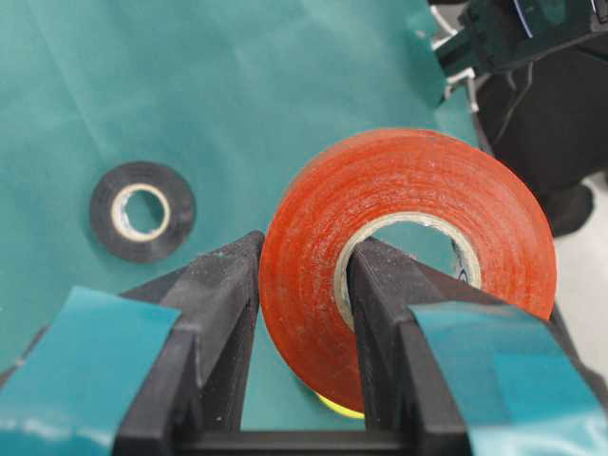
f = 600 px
Between point (397,119) and the orange tape roll at (418,178), the distance is 289 mm.
Point (441,57) lies at a distance from point (466,389) of about 331 mm.
The estimated distance from point (268,50) to point (101,400) is 362 mm.
Going straight from point (243,421) to point (249,222) covers 143 mm.
By my estimate, the orange tape roll at (418,178) is 131 mm from the camera.
